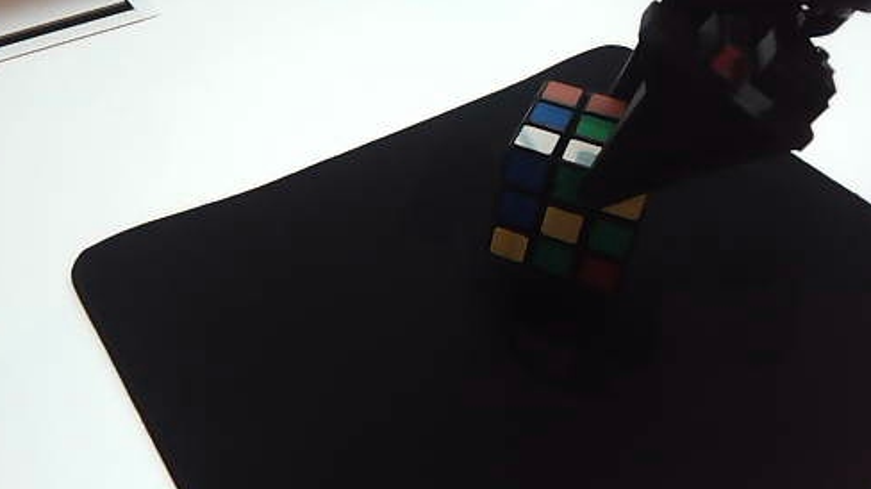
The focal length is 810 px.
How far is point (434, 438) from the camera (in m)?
0.329
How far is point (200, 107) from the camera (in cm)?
48.9
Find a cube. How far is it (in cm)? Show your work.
Location: (545, 231)
Edges: (546, 274), (601, 93)
Span in the image = sqrt((601 - 546)^2 + (274 - 93)^2) = 189 px
True span: about 8.1 cm
Depth = focal length * true span / span in the image = 810 * 8.1 / 189 = 34.7 cm
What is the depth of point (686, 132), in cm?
28.1
